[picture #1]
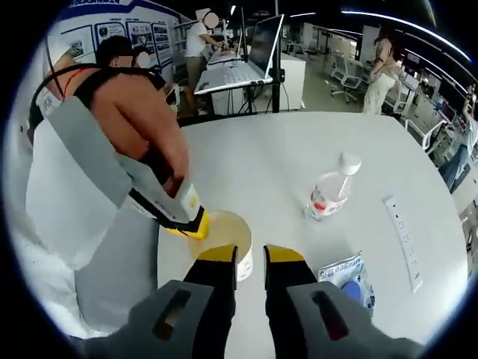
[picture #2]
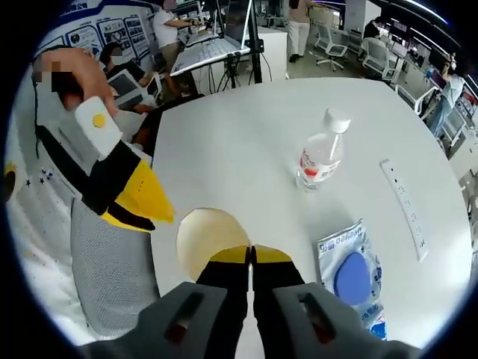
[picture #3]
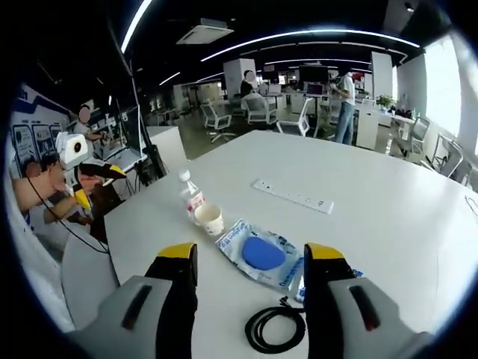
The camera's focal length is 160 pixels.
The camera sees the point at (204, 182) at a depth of 0.66 m.
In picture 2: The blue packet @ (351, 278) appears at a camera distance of 0.18 m.
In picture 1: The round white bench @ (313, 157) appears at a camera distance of 0.42 m.
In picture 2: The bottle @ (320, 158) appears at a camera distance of 0.20 m.
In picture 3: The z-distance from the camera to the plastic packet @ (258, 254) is 0.33 m.
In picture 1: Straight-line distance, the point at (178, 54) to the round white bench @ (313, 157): 4.38 m.
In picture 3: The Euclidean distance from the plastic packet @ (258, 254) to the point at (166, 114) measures 5.46 m.
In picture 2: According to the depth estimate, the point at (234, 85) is 1.56 m from the camera.
